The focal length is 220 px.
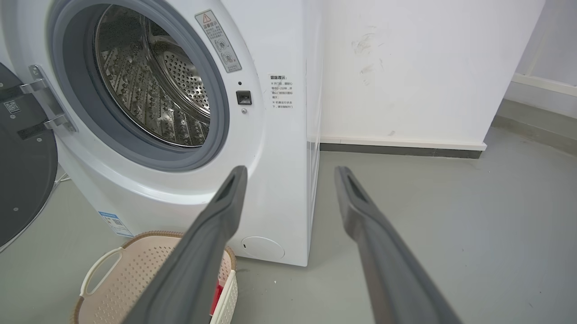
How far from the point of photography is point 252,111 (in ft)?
1.176

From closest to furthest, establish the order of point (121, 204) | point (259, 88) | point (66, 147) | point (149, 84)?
point (259, 88)
point (66, 147)
point (121, 204)
point (149, 84)

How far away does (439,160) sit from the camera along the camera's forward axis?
934 mm

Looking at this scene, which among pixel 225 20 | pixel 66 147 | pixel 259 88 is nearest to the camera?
pixel 225 20

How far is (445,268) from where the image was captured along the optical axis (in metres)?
0.571

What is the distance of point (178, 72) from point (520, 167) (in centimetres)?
136.5

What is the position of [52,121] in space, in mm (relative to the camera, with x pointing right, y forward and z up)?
(-469, 427, 75)

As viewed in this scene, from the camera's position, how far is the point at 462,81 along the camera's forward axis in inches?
30.66

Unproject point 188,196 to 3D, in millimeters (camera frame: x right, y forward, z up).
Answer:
(-227, 515, -87)

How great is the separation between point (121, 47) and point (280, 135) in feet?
1.856

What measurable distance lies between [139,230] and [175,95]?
1.549ft

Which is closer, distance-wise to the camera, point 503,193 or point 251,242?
point 251,242

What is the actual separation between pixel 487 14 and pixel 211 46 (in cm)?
86.3

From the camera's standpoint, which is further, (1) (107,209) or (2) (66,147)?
(1) (107,209)

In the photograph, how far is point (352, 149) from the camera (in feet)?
3.372

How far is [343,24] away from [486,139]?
0.883 m

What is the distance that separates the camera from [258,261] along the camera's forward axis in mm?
634

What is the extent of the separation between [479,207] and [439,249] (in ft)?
0.834

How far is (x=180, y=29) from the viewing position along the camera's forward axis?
0.302 metres

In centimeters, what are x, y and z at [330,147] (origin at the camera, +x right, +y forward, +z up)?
(20.5, 105.1, 5.5)

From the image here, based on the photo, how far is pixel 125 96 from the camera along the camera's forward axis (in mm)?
632

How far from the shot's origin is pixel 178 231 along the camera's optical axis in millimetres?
592

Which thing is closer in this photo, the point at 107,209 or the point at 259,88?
the point at 259,88
